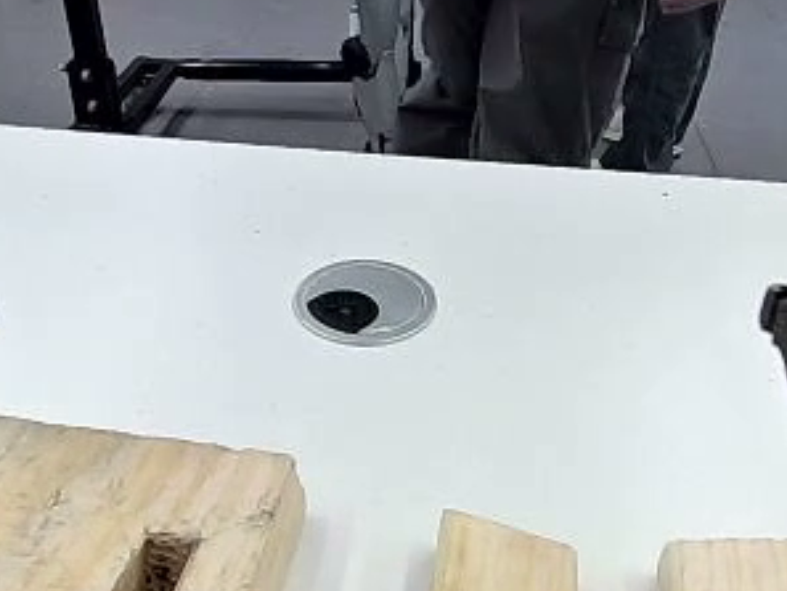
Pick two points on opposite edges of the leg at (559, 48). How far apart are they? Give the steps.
True span ≈ 16.4 cm
Endpoints: (483, 44), (629, 52)
Apparent span = √((629 − 483)² + (52 − 44)²) = 146 px
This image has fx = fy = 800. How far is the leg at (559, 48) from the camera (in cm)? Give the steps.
Distance from the camera = focal length × true span / apparent span = 800 × 16.4 / 146 = 89.9 cm
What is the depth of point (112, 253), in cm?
36.2
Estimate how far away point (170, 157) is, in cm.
44.0
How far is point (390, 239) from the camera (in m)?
0.371
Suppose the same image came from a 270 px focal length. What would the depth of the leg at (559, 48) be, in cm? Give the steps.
Distance from the camera = focal length × true span / apparent span = 270 × 16.4 / 146 = 30.3 cm
